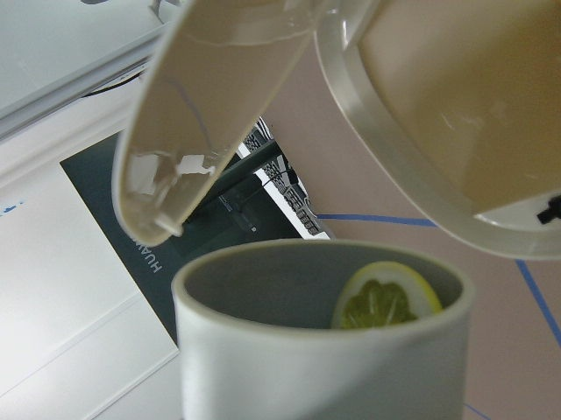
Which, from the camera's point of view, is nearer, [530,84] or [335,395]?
[335,395]

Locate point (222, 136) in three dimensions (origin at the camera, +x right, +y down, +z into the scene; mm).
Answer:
(-22, -27, 150)

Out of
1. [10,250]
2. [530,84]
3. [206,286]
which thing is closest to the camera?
[206,286]

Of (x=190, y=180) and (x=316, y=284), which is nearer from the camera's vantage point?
(x=190, y=180)

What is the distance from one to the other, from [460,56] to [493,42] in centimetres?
1.6

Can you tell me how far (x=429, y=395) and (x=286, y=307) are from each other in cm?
7.4

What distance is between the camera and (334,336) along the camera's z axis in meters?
0.083

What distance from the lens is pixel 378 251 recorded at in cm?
15.8

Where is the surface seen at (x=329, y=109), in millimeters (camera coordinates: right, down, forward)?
(57, -119, 489)

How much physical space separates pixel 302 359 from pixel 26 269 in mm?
2682

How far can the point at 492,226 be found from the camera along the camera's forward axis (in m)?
0.161

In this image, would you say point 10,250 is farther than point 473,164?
Yes

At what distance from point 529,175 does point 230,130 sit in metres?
0.118

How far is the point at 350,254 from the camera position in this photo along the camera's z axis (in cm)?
15.9

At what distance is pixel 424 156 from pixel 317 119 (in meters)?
0.359

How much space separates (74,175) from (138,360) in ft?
6.494

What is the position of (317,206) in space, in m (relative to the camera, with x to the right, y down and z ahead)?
(0.065, -0.005, 0.728)

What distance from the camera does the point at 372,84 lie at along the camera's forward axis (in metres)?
0.185

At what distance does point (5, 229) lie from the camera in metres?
2.280

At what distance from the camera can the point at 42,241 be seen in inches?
91.96

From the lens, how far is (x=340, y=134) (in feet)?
1.650

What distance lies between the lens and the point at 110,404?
242.3 centimetres

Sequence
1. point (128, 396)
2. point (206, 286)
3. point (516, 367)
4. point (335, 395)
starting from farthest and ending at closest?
point (128, 396)
point (516, 367)
point (206, 286)
point (335, 395)
